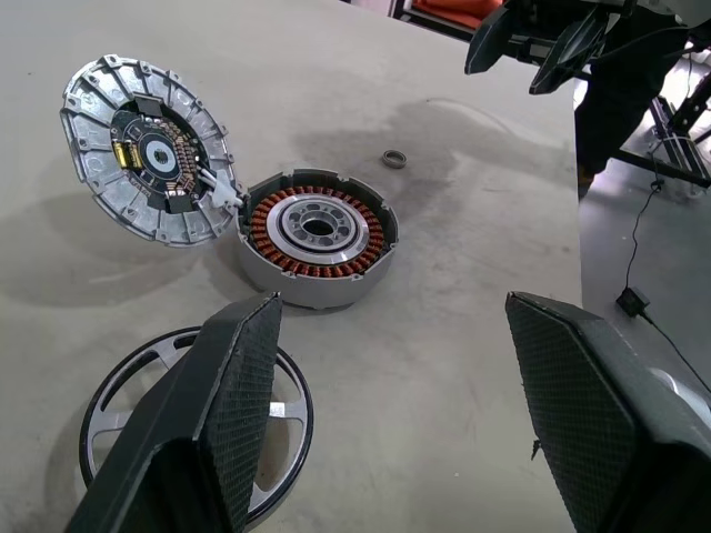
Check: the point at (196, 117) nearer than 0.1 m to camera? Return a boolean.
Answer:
false
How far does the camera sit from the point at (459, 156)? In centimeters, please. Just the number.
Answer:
37.9
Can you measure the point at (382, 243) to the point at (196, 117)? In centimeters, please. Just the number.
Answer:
12.2
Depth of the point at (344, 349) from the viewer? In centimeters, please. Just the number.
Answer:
22.3
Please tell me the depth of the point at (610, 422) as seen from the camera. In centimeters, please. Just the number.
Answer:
6.3
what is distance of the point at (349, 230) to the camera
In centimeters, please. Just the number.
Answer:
25.1
